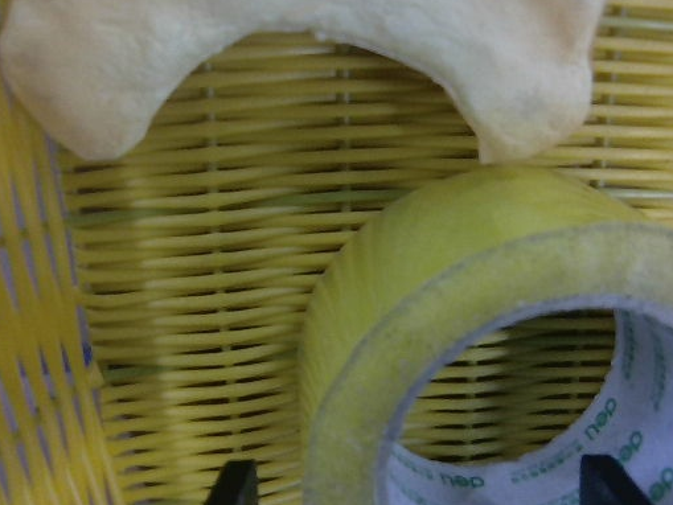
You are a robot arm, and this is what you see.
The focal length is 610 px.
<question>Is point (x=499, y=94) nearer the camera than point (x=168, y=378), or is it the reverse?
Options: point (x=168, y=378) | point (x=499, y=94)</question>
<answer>point (x=499, y=94)</answer>
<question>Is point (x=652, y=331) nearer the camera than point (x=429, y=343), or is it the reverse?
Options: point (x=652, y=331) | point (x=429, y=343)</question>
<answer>point (x=429, y=343)</answer>
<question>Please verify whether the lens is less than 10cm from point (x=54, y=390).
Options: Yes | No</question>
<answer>No</answer>
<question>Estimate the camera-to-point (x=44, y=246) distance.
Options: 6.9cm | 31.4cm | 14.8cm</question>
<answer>14.8cm</answer>
